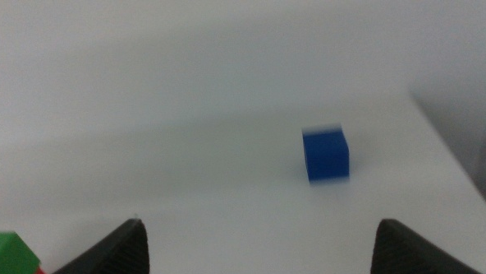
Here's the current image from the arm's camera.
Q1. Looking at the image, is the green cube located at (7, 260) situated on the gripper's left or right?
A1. Left

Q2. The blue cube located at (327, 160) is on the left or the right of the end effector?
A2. Right

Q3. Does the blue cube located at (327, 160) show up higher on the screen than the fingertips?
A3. Yes

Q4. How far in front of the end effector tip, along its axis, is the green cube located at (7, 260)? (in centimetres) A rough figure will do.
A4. 17 cm

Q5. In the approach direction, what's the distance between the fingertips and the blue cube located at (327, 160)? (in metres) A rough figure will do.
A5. 0.31 m

